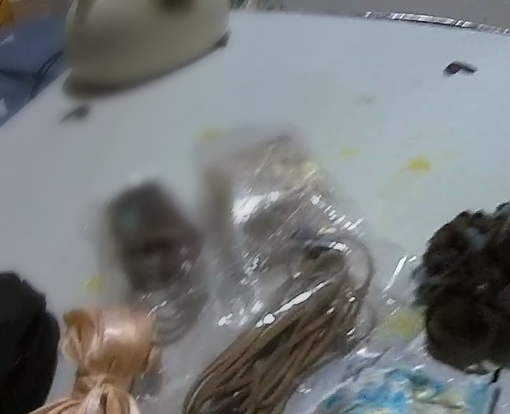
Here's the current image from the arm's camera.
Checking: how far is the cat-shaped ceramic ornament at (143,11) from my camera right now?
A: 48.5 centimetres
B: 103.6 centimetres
A
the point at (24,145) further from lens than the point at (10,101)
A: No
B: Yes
A
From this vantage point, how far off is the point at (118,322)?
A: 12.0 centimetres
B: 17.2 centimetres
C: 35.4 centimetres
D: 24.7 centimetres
D
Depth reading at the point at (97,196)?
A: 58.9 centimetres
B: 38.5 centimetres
B
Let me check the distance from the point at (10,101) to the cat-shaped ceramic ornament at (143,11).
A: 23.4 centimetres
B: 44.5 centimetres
B
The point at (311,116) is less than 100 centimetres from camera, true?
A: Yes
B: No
A
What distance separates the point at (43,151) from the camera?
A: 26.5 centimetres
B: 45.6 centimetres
B
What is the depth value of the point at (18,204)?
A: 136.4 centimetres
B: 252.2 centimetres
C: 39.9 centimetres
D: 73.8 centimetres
C
